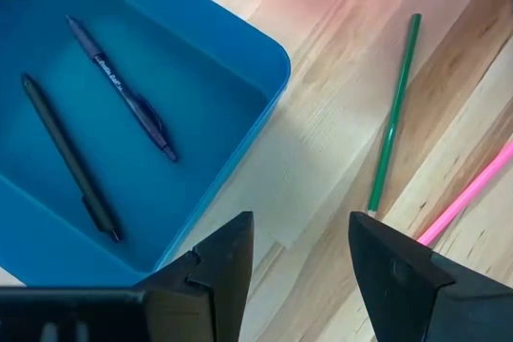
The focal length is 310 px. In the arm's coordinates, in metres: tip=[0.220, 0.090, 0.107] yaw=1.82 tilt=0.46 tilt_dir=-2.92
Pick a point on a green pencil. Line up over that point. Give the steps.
Green pencil: at (393, 113)
Where the gripper would land: (290, 217)
Error right in the picture: about 0.080 m
Error up in the picture: about 0.081 m
Picture right, in the arm's axes = (cos(yaw), sin(yaw)) = (cos(1.82), sin(1.82)) = (-0.247, 0.969)
Picture up, in the arm's axes = (-sin(yaw), cos(yaw)) = (-0.969, -0.247)
Move = error right * picture right + error up * picture up = 0.080 * (-0.247, 0.969) + 0.081 * (-0.969, -0.247) = (-0.098, 0.058) m
New position = tip + move = (0.220, 0.090) + (-0.098, 0.058) = (0.122, 0.148) m
Distance to move = sqrt((-0.098)^2 + 0.058^2) = 0.114 m
Lined up already (within 0.02 m)? 0.114 >= 0.02, so no
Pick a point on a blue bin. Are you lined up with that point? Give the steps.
Blue bin: at (162, 123)
Where the gripper would land: (290, 217)
Error right in the picture: about -0.098 m
Error up in the picture: about 0.071 m
Picture right, in the arm's axes = (cos(yaw), sin(yaw)) = (cos(1.82), sin(1.82)) = (-0.247, 0.969)
Picture up, in the arm's axes = (-sin(yaw), cos(yaw)) = (-0.969, -0.247)
Move = error right * picture right + error up * picture up = -0.098 * (-0.247, 0.969) + 0.071 * (-0.969, -0.247) = (-0.045, -0.112) m
New position = tip + move = (0.220, 0.090) + (-0.045, -0.112) = (0.175, -0.022) m
Distance to move = sqrt((-0.045)^2 + (-0.112)^2) = 0.121 m
Lined up (within 0.02 m)? 0.121 >= 0.02, so no
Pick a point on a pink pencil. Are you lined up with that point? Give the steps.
Pink pencil: at (471, 190)
Where the gripper would land: (290, 217)
Error right in the picture: about 0.138 m
Error up in the picture: about 0.021 m
Picture right, in the arm's axes = (cos(yaw), sin(yaw)) = (cos(1.82), sin(1.82)) = (-0.247, 0.969)
Picture up, in the arm's axes = (-sin(yaw), cos(yaw)) = (-0.969, -0.247)
Move = error right * picture right + error up * picture up = 0.138 * (-0.247, 0.969) + 0.021 * (-0.969, -0.247) = (-0.054, 0.129) m
New position = tip + move = (0.220, 0.090) + (-0.054, 0.129) = (0.166, 0.219) m
Distance to move = sqrt((-0.054)^2 + 0.129^2) = 0.140 m
Lined up (within 0.02 m)? 0.140 >= 0.02, so no
